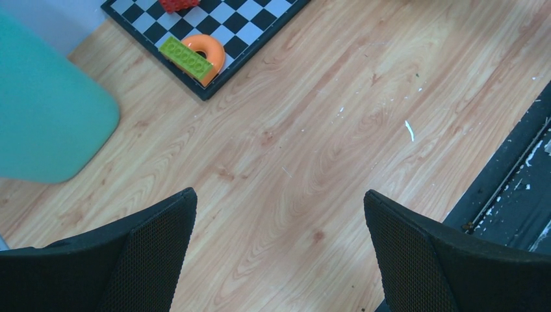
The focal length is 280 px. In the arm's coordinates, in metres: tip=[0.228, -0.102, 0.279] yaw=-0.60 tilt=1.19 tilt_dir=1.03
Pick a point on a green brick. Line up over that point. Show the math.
Green brick: pixel (177, 52)
Spot straight below the gripper: (309, 229)
Offset right in the picture ≈ -0.208 m
Offset up in the picture ≈ 0.273 m
Picture right, in the arm's axes = (cos(yaw), sin(yaw)) = (cos(-0.60), sin(-0.60)) = (0.825, -0.565)
Picture up, in the arm's axes = (-sin(yaw), cos(yaw)) = (0.565, 0.825)
Move = offset right × picture right + offset up × picture up = -0.208 × (0.825, -0.565) + 0.273 × (0.565, 0.825) = (-0.017, 0.343) m
Target = tip + move = (0.228, -0.102) + (-0.017, 0.343) = (0.211, 0.241) m
Length of the move = √((-0.017)² + 0.343²) = 0.343 m
Lined up already (within 0.02 m)? 0.343 ≥ 0.02, so no
